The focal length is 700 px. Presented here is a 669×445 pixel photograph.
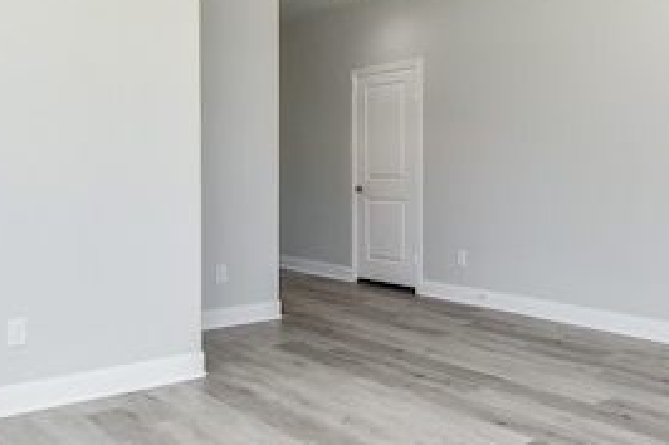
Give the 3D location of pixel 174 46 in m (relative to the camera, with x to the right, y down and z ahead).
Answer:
(-0.79, -0.92, 3.70)

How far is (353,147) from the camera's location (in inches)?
267

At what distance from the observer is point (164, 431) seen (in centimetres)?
312

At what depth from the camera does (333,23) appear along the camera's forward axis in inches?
271

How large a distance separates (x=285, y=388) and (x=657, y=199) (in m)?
2.52

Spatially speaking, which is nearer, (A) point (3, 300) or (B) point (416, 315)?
(A) point (3, 300)

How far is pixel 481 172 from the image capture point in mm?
5427

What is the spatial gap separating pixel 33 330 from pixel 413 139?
3.50 meters

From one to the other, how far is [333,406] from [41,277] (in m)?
1.45

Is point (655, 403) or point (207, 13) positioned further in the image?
point (207, 13)

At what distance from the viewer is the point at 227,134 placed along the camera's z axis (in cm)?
498

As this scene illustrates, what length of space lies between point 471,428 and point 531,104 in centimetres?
278

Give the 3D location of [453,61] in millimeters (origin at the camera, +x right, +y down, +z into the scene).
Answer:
(1007, -1336, 5562)

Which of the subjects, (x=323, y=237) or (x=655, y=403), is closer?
(x=655, y=403)

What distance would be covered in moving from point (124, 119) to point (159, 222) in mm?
546

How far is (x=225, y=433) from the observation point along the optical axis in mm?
3067

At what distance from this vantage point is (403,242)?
625 centimetres

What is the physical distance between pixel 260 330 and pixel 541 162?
2.29 meters

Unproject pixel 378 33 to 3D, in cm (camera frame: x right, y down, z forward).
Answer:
(44, -176, 632)

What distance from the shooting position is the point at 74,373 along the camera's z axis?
3573 mm

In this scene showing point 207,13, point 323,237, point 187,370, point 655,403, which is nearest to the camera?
point 655,403

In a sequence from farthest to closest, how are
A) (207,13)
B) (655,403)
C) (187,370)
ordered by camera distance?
(207,13)
(187,370)
(655,403)

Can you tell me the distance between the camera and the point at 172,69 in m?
3.70
